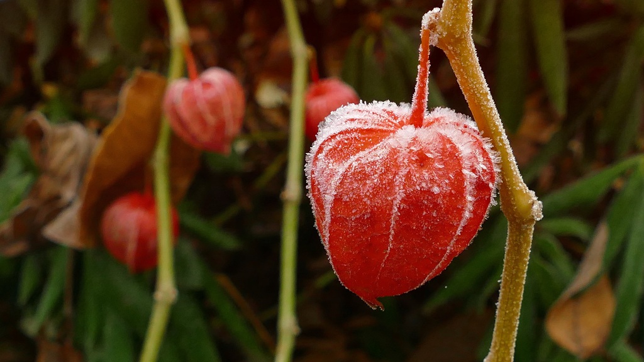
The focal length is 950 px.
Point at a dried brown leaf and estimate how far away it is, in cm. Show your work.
Pixel: (131, 154)
Opposite edges: (86, 244), (165, 79)
Span in pixels = √((165 - 86)² + (244 - 79)²) = 183 px
True span ≈ 9.0 cm
Distance = focal length × true span / span in pixels = 950 × 9.0 / 183 = 46.7 cm
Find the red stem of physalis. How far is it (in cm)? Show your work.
Pixel: (421, 81)
Opposite edges: (416, 126), (426, 28)
Span in pixels = √((426 - 416)² + (126 - 28)²) = 99 px
True span ≈ 2.7 cm
Distance = focal length × true span / span in pixels = 950 × 2.7 / 99 = 25.9 cm
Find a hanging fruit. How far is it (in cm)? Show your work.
Pixel: (134, 230)
Opposite edges: (131, 192), (136, 273)
Span in pixels = √((136 - 131)² + (273 - 192)²) = 81 px
True span ≈ 3.8 cm
Distance = focal length × true span / span in pixels = 950 × 3.8 / 81 = 44.6 cm
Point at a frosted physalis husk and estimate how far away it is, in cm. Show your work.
Pixel: (398, 189)
Opposite edges: (363, 300), (425, 27)
Span in pixels = √((425 - 363)² + (300 - 27)²) = 280 px
True span ≈ 7.7 cm
Distance = focal length × true span / span in pixels = 950 × 7.7 / 280 = 26.1 cm
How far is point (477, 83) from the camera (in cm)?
24.6
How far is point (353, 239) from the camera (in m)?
0.264
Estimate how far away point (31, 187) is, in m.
0.516
